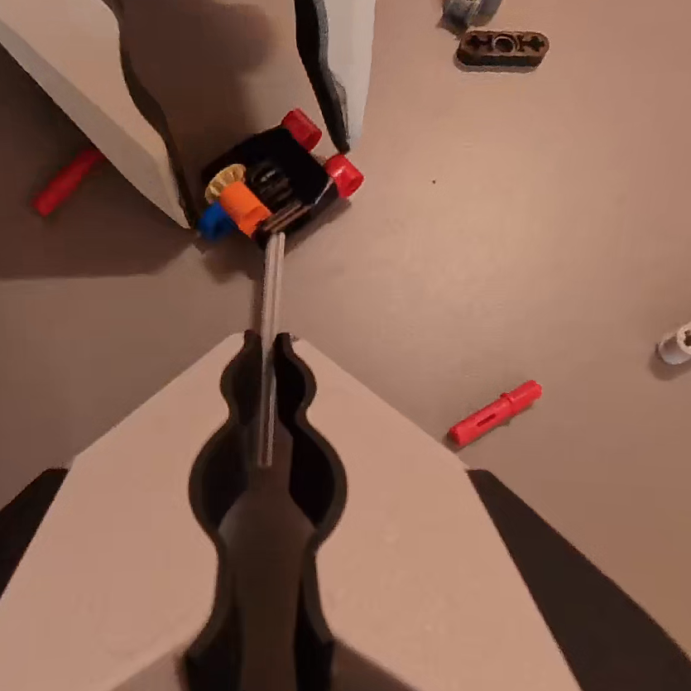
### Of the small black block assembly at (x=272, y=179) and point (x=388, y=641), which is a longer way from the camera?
The small black block assembly at (x=272, y=179).

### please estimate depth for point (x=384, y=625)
0.071 meters.

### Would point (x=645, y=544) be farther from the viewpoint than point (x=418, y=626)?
Yes.

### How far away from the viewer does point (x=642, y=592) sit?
0.153 meters.

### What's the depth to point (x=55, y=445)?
0.145 meters.

